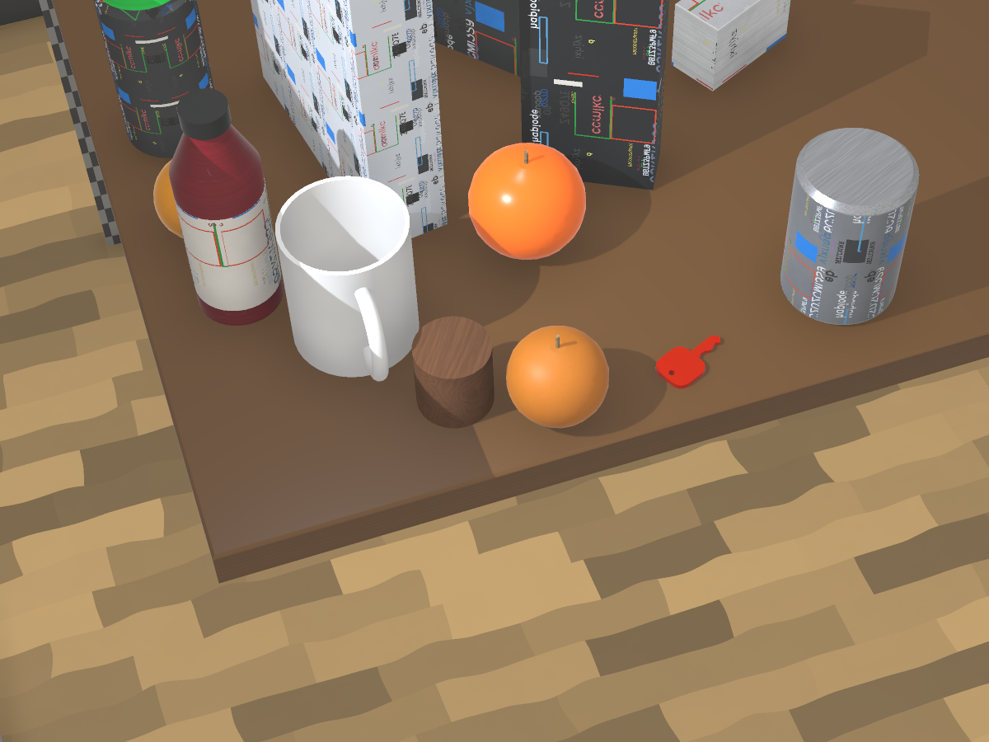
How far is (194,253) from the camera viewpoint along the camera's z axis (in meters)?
1.168

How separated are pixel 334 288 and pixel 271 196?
0.620 ft

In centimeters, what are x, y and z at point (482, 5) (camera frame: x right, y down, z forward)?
(-0.8, -25.7, 131.7)

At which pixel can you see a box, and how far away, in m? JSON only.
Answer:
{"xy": [724, 35], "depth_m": 1.300}

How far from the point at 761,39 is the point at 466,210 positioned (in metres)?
0.256

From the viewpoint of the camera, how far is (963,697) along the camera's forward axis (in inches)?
79.88

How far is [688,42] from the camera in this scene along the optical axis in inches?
52.03

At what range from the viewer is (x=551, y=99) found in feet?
4.027

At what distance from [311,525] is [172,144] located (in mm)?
324

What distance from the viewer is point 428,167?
121.2 centimetres

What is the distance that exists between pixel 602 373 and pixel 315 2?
28.7 centimetres

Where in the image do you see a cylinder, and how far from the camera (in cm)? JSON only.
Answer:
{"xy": [453, 372], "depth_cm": 112.1}

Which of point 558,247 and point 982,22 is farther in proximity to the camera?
point 982,22

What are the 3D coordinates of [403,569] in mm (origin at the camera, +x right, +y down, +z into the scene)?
(-104, 227, 2150)

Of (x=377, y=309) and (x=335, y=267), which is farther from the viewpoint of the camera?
(x=335, y=267)

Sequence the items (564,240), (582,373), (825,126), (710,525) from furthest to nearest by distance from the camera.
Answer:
1. (710,525)
2. (825,126)
3. (564,240)
4. (582,373)

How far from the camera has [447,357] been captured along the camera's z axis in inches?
44.40

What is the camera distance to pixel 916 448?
2.235 meters

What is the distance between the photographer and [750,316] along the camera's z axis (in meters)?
1.205
